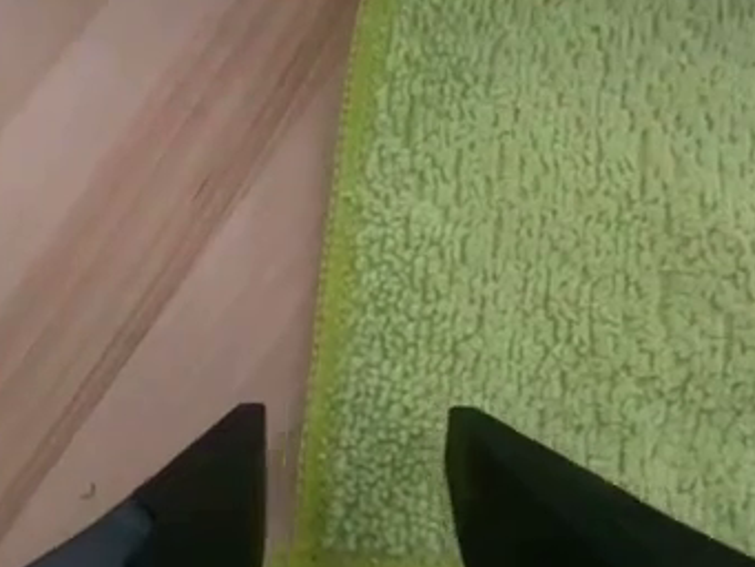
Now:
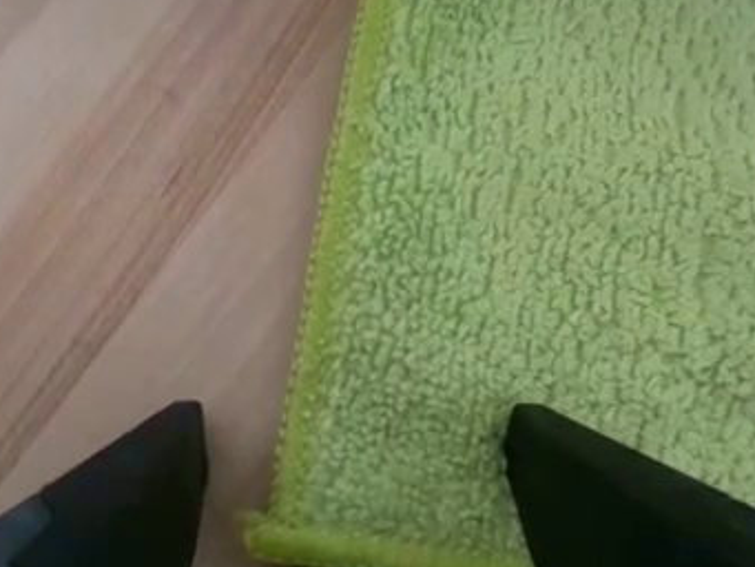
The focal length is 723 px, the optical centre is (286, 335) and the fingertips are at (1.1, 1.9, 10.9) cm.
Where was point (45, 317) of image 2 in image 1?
[91, 313]
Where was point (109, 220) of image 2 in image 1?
[145, 226]
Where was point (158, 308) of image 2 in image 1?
[186, 311]
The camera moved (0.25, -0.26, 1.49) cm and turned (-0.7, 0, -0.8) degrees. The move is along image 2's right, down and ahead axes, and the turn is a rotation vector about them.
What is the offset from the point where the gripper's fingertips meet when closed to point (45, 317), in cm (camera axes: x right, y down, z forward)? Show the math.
In image 1: (91, 313)
Lens distortion: small
Without the rotation = (91, 313) rotated by (0.7, 0, 0.8) degrees = (91, 301)
Parallax in x = 91 - 45 = 46 px
Pixels from centre = 91 - 286 = -195 px
Depth = (focal length * move right - pixels from centre * move ahead) / parallax = (723 * 0.25 - (-195) * 1.49) / 46 = (180.75 - (-290.55)) / 46 = 471.3 / 46 = 10.2 cm
Right of the camera = (x - centre x) * depth / focal length = (45 - 286) * 10.2 / 723 = -3.4 cm
Down from the camera = (y - centre y) * depth / focal length = (317 - 335) * 10.2 / 723 = -0.3 cm
From the fingertips = (right, down, depth) - fingertips = (-3.4, -0.3, 10.2) - (1.1, 1.9, 10.9) = (-4.5, -2.2, -0.7) cm
Between the fingers? no
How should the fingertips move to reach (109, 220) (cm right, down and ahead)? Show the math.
In image 1: (145, 226)
Lens distortion: small
Without the rotation = (145, 226) rotated by (0.7, 0, 0.8) degrees = (146, 215)
Parallax in x = 146 - 109 = 37 px
Pixels from centre = 146 - 286 = -140 px
Depth = (focal length * move right - pixels from centre * move ahead) / parallax = (723 * 0.25 - (-140) * 1.49) / 37 = (180.75 - (-208.6)) / 37 = 389.35 / 37 = 10.5 cm
Right of the camera = (x - centre x) * depth / focal length = (109 - 286) * 10.5 / 723 = -2.6 cm
Down from the camera = (y - centre y) * depth / focal length = (220 - 335) * 10.5 / 723 = -1.7 cm
From the fingertips = (right, down, depth) - fingertips = (-2.6, -1.7, 10.5) - (1.1, 1.9, 10.9) = (-3.7, -3.6, -0.4) cm
Between the fingers? no
